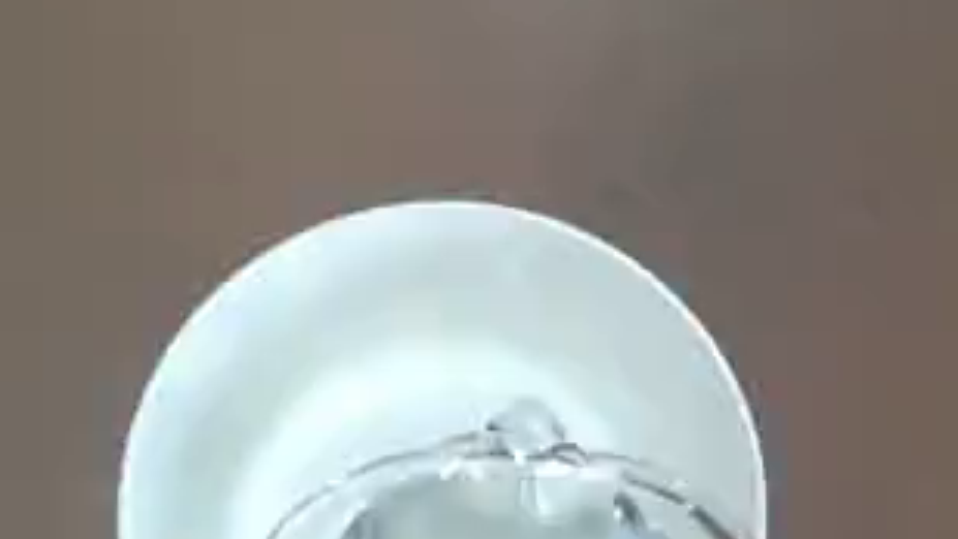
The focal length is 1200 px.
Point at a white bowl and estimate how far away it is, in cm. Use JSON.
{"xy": [379, 333], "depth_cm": 24.9}
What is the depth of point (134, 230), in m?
0.281
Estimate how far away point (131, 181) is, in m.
0.286
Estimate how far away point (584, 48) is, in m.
0.320
